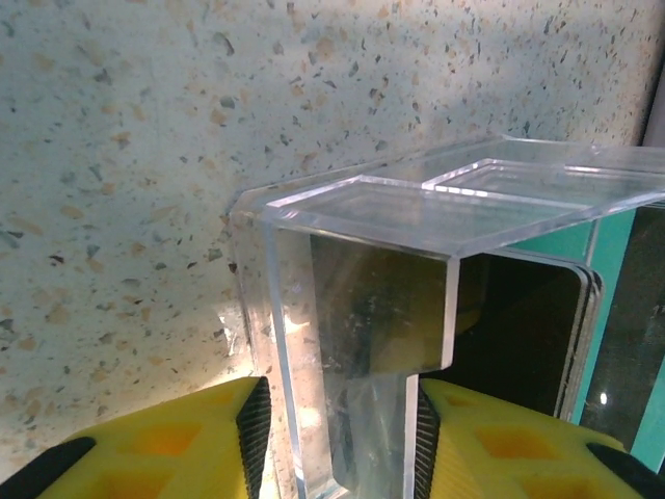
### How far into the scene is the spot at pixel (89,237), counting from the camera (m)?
0.073

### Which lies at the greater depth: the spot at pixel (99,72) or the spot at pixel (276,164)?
spot at pixel (276,164)

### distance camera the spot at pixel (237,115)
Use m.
0.082

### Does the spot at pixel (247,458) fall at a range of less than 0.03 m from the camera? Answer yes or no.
no

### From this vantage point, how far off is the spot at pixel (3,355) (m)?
0.071

